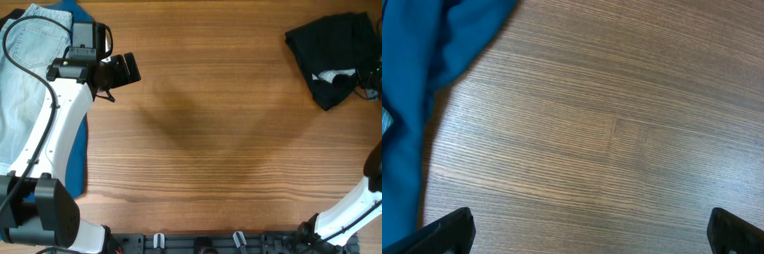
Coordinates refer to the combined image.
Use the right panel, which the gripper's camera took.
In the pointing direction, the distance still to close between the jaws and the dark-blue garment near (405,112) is 11.8cm.
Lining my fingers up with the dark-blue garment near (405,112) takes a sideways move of 15.7cm left.
